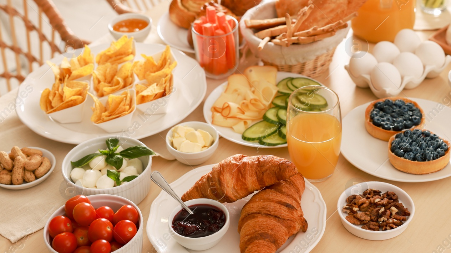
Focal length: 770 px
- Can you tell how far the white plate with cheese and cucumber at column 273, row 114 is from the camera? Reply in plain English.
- 116.7 cm, roughly.
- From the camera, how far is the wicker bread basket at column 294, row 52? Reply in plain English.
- The depth is 119.8 cm.
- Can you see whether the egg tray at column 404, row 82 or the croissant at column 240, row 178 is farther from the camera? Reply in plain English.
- The egg tray lies farther out.
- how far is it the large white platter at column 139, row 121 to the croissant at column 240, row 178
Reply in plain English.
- Close to 24.0 cm.
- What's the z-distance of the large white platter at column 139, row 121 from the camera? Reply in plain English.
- 117.3 cm or so.
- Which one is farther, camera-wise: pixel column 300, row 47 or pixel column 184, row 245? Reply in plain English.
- My answer is pixel column 300, row 47.
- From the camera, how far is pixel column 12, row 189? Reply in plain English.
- Approximately 107.6 cm.
